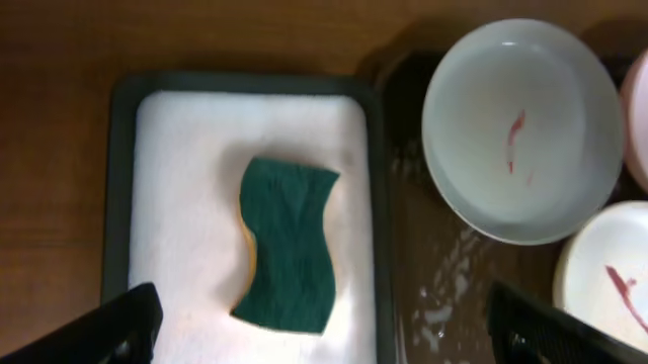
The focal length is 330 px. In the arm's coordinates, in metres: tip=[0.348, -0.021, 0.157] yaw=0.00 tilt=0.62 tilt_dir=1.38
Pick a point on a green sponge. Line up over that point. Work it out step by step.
Green sponge: at (289, 243)
Spot straight below the gripper: (295, 259)
Gap right in the picture ~ -0.005 m
Gap up in the picture ~ 0.011 m
Picture right, in the arm's axes = (cos(yaw), sin(yaw)) = (cos(0.00), sin(0.00)) = (1.000, 0.000)
Picture up, in the arm's axes = (-sin(yaw), cos(yaw)) = (0.000, 1.000)
Move = gap right * picture right + gap up * picture up = -0.005 * (1.000, 0.000) + 0.011 * (0.000, 1.000) = (-0.005, 0.011) m
Target = tip + move = (0.348, -0.021) + (-0.005, 0.011) = (0.343, -0.010) m
Distance to move = sqrt((-0.005)**2 + 0.011**2) = 0.012 m
Lined up before moving (within 0.02 m)? 0.012 < 0.02, so yes
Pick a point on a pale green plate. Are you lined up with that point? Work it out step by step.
Pale green plate: at (521, 126)
Spot straight below the gripper: (295, 259)
Gap right in the picture ~ 0.198 m
Gap up in the picture ~ 0.113 m
Picture right, in the arm's axes = (cos(yaw), sin(yaw)) = (cos(0.00), sin(0.00)) = (1.000, 0.000)
Picture up, in the arm's axes = (-sin(yaw), cos(yaw)) = (0.000, 1.000)
Move = gap right * picture right + gap up * picture up = 0.198 * (1.000, 0.000) + 0.113 * (0.000, 1.000) = (0.198, 0.113) m
Target = tip + move = (0.348, -0.021) + (0.198, 0.113) = (0.546, 0.092) m
Distance to move = sqrt(0.198**2 + 0.113**2) = 0.228 m
Lined up (within 0.02 m)? 0.228 >= 0.02, so no
